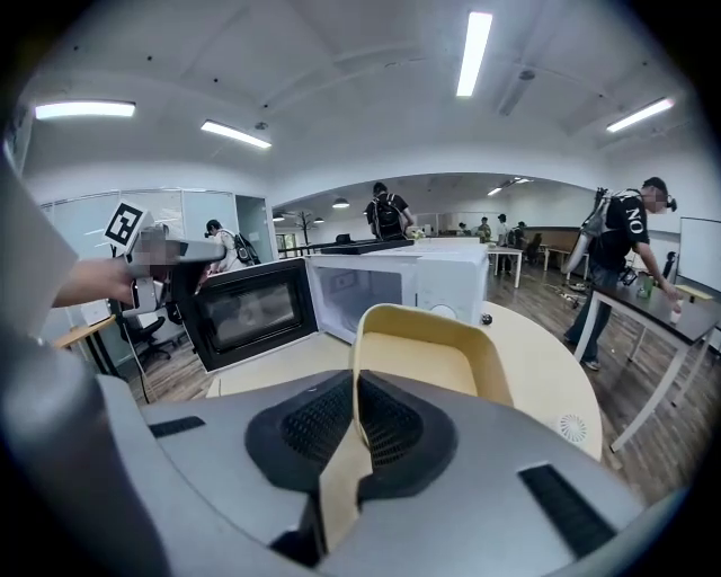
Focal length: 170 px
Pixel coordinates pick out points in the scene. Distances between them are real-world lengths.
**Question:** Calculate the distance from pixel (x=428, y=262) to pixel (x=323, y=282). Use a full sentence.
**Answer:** The distance from pixel (x=428, y=262) to pixel (x=323, y=282) is 0.370 m.

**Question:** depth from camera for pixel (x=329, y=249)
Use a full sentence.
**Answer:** The z-distance from the camera to pixel (x=329, y=249) is 0.403 m.

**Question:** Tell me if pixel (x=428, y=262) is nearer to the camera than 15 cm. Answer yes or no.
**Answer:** no

